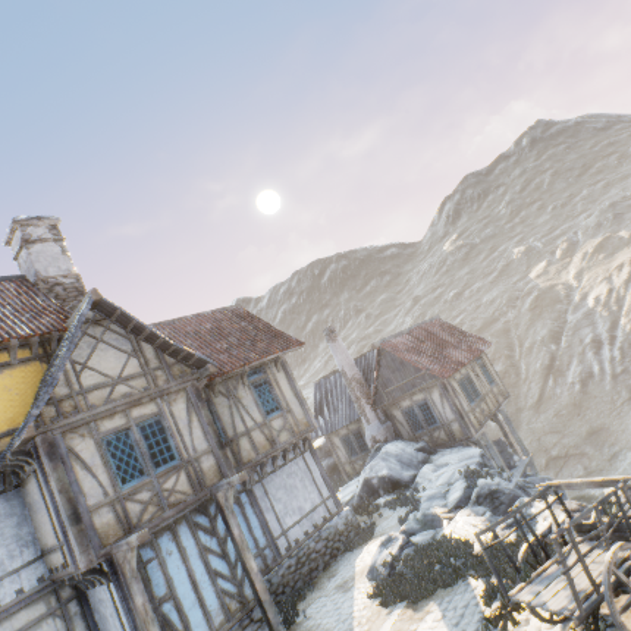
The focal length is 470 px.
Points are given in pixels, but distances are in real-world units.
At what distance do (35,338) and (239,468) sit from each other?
690 centimetres

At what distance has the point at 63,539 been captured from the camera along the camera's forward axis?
11.1 metres

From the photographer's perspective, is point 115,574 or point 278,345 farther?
point 278,345

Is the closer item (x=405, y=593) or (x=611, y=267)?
(x=405, y=593)

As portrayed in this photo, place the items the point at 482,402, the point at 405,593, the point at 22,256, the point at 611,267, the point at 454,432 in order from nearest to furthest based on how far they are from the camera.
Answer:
the point at 405,593, the point at 22,256, the point at 454,432, the point at 482,402, the point at 611,267

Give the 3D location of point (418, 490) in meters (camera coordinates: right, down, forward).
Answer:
(3.92, 6.47, 17.78)

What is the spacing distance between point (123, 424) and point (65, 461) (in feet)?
4.88

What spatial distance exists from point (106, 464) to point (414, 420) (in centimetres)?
1577

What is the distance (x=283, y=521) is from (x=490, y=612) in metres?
8.82

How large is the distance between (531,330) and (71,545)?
174 feet

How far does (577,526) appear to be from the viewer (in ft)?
25.7

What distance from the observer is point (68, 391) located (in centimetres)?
1209

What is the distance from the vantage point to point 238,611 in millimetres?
12478

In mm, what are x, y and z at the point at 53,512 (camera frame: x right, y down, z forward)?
(-5788, 4355, 11372)

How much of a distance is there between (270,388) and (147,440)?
5.33 m

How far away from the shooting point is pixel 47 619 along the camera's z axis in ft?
39.3

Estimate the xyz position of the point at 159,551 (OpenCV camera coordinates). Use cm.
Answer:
(-364, 553, 1194)

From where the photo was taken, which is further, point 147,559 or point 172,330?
point 172,330

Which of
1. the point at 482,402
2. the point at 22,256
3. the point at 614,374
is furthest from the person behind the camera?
the point at 614,374

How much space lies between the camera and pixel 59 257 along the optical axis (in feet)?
55.0

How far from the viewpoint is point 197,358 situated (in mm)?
14073

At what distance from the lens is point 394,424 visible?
81.0 feet

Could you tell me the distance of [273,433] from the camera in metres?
16.5
